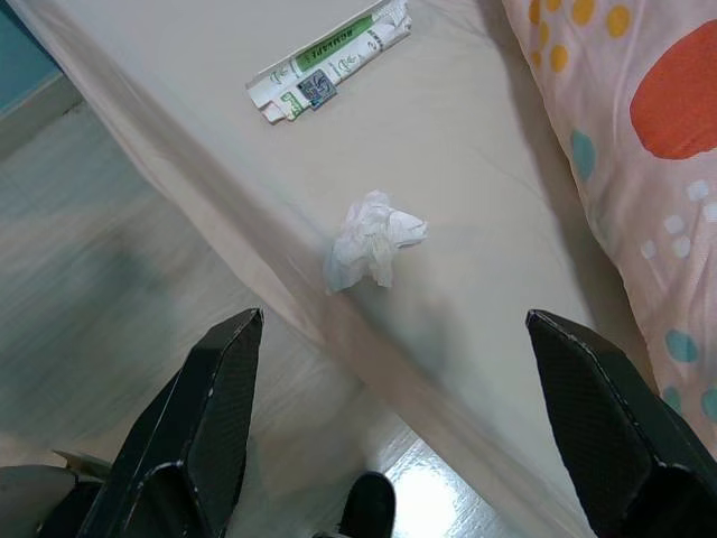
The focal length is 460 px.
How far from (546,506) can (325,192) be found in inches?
9.70

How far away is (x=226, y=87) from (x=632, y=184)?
0.308m

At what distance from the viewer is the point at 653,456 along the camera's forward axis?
6.5 centimetres

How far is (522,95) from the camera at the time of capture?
13.71 inches

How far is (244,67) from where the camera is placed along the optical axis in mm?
383

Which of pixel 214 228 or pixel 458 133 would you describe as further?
pixel 214 228

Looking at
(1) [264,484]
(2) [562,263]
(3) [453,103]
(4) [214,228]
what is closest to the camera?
(2) [562,263]

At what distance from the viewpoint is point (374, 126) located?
1.159 ft

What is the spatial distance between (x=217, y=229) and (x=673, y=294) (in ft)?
1.405

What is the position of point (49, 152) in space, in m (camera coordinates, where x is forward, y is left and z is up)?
(0.915, 0.612, 0.226)

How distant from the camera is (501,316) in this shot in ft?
0.985

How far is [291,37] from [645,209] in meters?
0.306

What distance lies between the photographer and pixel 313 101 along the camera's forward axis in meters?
0.360

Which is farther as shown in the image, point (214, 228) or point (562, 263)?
point (214, 228)

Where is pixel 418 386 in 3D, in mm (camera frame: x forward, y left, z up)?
(329, -43, -86)

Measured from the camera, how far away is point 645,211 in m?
0.215

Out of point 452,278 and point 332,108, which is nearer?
point 452,278

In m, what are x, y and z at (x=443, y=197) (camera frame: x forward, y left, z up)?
(0.328, -0.061, 0.049)

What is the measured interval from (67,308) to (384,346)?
2.440ft

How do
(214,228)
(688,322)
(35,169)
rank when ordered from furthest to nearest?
(35,169) > (214,228) > (688,322)

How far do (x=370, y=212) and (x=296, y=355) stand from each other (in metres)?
0.466

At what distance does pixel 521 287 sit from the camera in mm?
305

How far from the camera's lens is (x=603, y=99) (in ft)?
0.784
